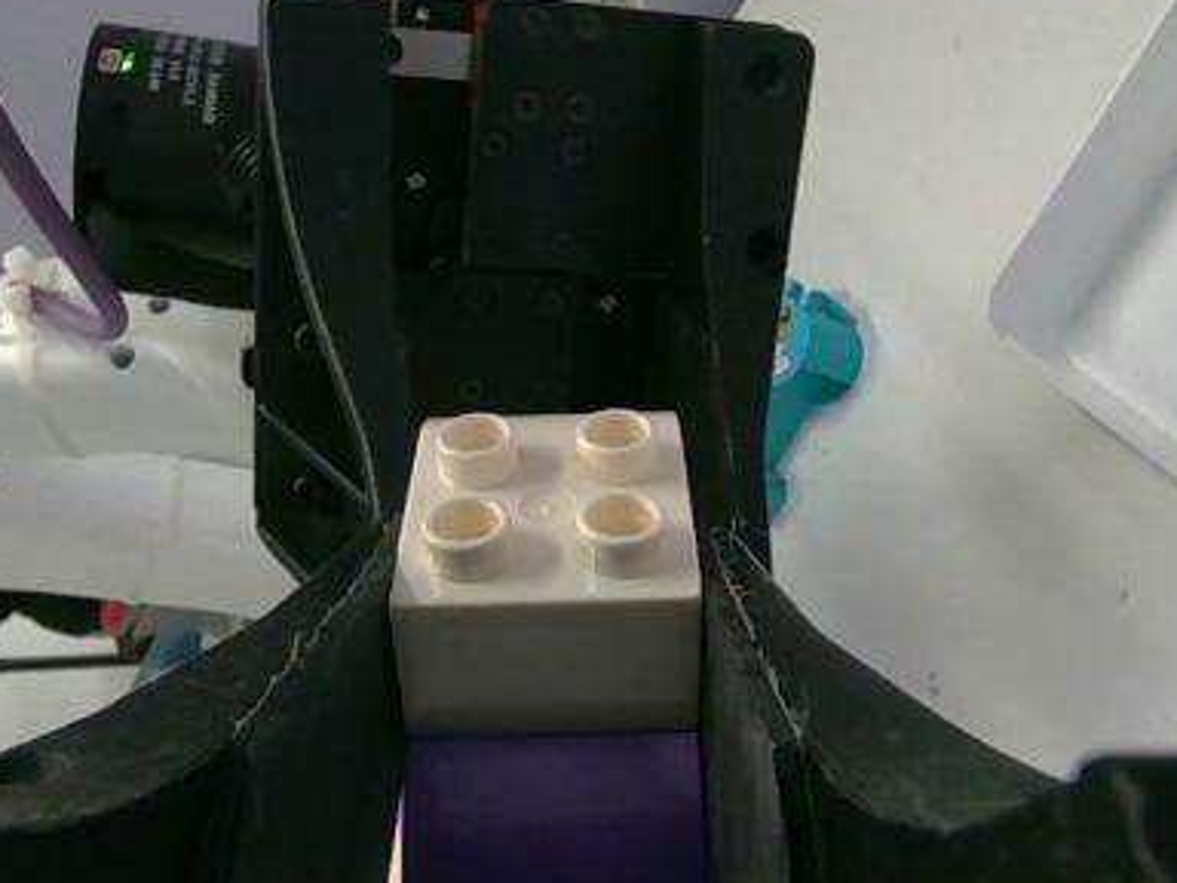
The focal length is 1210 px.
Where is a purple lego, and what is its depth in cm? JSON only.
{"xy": [553, 844], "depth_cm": 12.3}
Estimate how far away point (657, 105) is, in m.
0.22
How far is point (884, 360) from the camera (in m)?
0.51
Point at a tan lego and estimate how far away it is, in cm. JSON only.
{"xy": [540, 556], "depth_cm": 12.8}
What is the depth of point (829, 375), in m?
0.51
